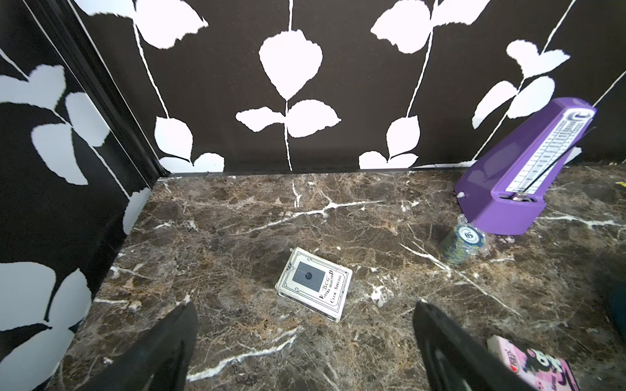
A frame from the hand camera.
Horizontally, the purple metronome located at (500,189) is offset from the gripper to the right.
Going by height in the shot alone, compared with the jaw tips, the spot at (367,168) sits higher.
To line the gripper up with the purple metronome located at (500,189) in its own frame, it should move 31.2cm to the right and 7.1cm down.
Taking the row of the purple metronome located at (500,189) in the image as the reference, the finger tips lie below it.
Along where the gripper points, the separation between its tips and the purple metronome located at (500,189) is 25.2cm.
